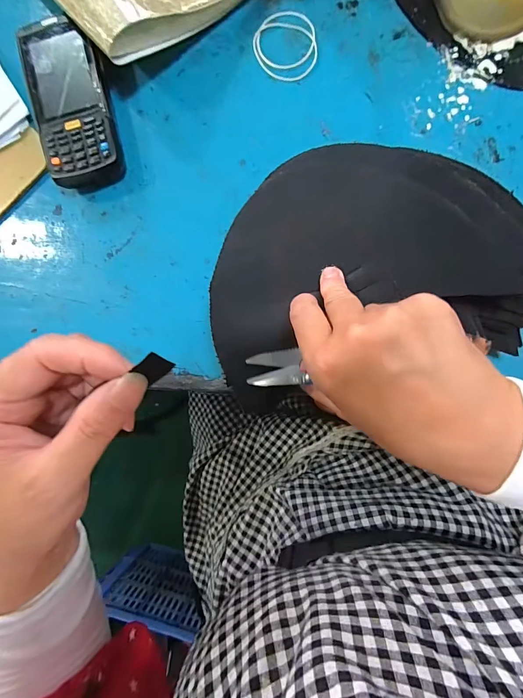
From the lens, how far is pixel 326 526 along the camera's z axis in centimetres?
28.0

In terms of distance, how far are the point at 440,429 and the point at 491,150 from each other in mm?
268

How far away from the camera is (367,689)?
0.425ft

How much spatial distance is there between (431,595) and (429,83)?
1.239 feet

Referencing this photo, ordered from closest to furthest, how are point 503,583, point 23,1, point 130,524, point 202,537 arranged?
point 503,583, point 23,1, point 202,537, point 130,524

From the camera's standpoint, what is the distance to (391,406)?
160mm

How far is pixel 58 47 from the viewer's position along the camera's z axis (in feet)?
0.997

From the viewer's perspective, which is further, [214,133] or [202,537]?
[202,537]

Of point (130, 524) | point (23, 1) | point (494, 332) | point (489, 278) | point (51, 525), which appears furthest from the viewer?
point (130, 524)

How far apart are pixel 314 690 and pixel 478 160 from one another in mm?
369

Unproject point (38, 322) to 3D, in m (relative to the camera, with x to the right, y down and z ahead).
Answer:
(-0.215, -0.025, 0.333)

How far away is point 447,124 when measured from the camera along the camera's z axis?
29.3 centimetres

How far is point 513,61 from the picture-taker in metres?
0.286

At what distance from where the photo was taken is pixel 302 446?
0.398 m

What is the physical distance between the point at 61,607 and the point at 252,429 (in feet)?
0.894

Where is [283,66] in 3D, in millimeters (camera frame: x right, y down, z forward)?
(20, -254, 310)

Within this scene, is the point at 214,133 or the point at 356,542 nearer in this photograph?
the point at 356,542

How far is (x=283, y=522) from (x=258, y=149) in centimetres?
34.4

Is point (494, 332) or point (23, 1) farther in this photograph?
point (23, 1)

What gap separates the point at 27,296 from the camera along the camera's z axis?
1.090ft

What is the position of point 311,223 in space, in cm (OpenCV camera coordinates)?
(3.5, -8.9, 24.4)

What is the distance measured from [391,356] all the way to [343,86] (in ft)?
0.907

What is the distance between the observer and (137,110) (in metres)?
0.323
